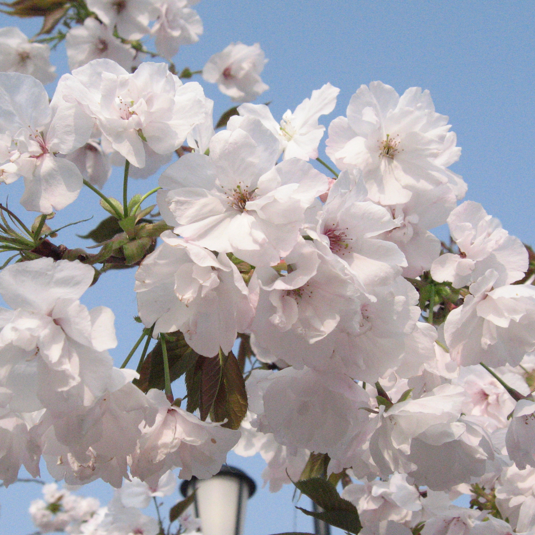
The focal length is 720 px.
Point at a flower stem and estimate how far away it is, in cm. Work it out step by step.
Position in the image: (166, 369)
Opposite edges: (162, 332), (170, 402)
Size in the image = sqrt((170 - 162)^2 + (402 - 332)^2) = 70 px
Real size ≈ 2.2 cm
Depth = focal length * real size / size in the image = 720 * 2.2 / 70 = 22.6 cm
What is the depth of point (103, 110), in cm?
23.4
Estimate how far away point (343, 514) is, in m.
0.271
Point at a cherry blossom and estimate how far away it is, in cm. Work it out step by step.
Position in the image: (240, 196)
Opposite edges: (159, 193), (323, 191)
Size in the image = sqrt((323 - 159)^2 + (193 - 191)^2) = 164 px
Real size ≈ 4.6 cm
Depth = focal length * real size / size in the image = 720 * 4.6 / 164 = 20.2 cm
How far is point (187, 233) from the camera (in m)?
0.198
